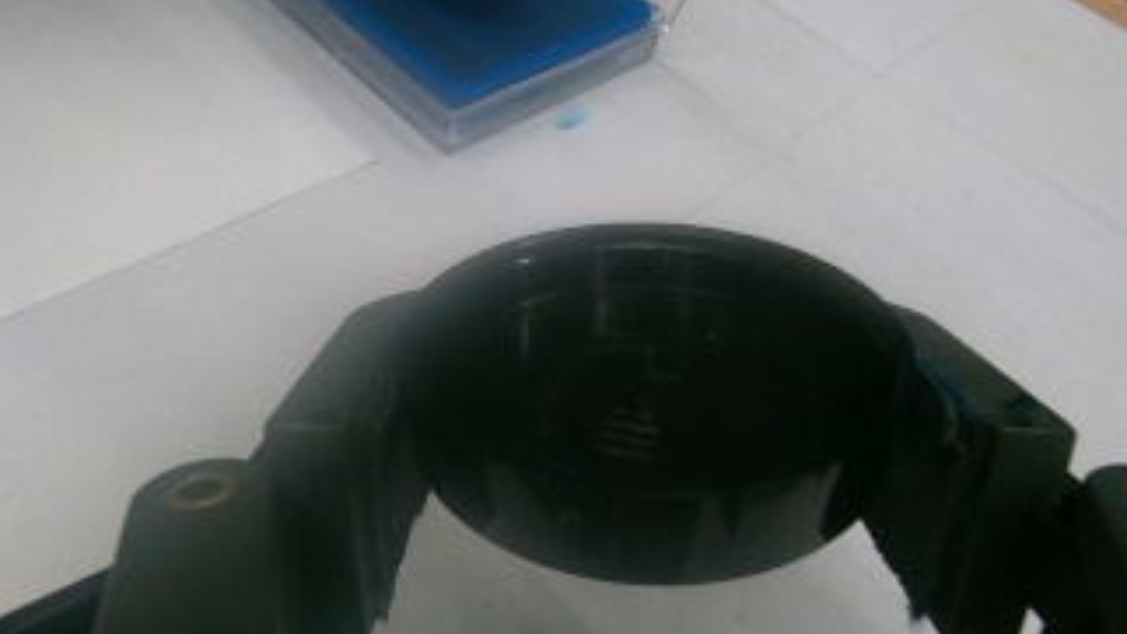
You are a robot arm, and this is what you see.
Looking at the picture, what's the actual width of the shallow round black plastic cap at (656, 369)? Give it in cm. The shallow round black plastic cap at (656, 369): about 5.5 centimetres.
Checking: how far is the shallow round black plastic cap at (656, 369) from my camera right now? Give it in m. The camera is 0.112 metres from the shallow round black plastic cap at (656, 369).
